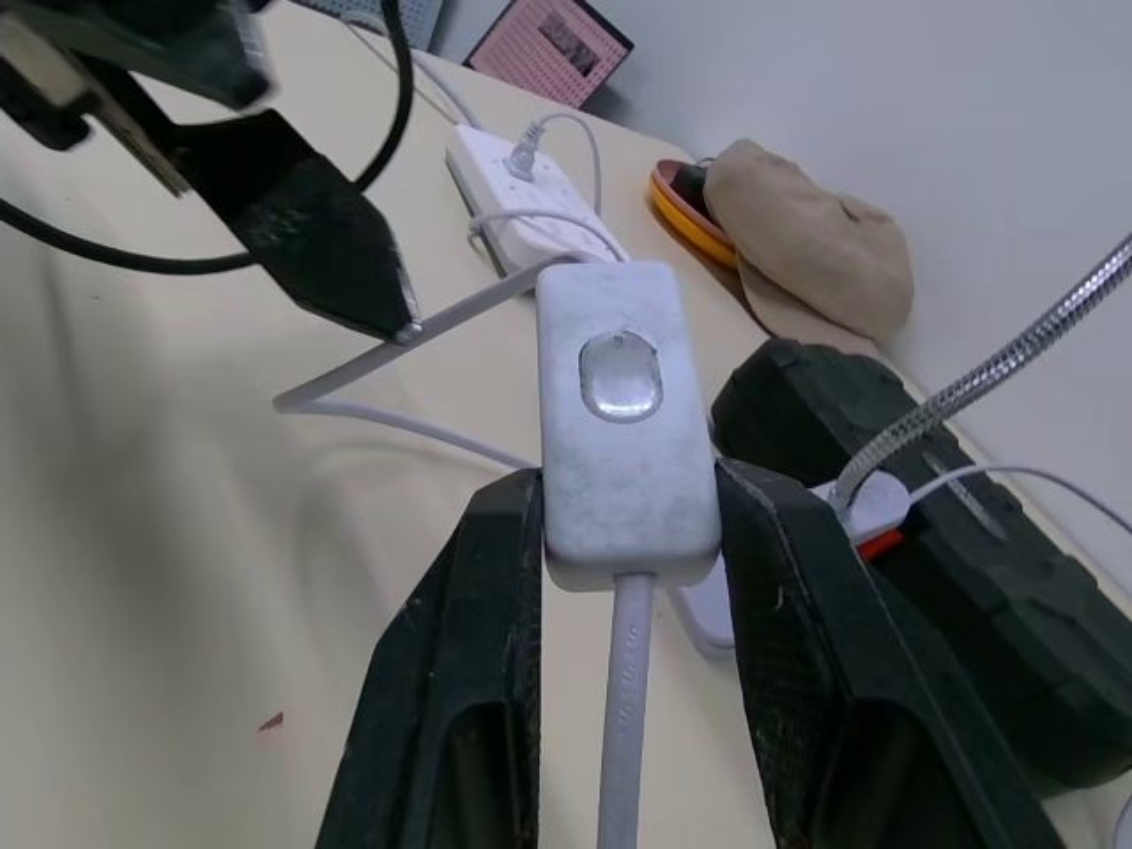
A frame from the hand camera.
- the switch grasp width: 0.5 inches
